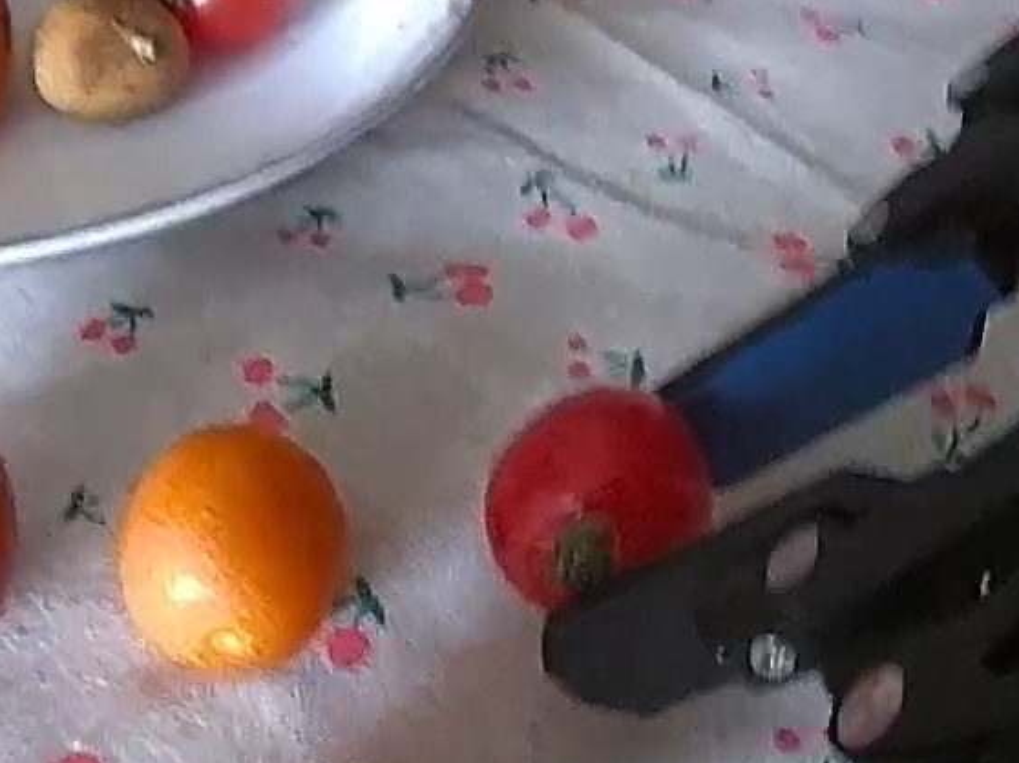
Query: Scanning the picture right to left like Arabic text, which would you reach first, the small orange at (x=231, y=539) or the dark red tomato at (x=605, y=480)?
Result: the dark red tomato
Query: If the small orange at (x=231, y=539) were pushed toward the right edge of the photo, would it get horizontally farther from the dark red tomato at (x=605, y=480)?
Result: no
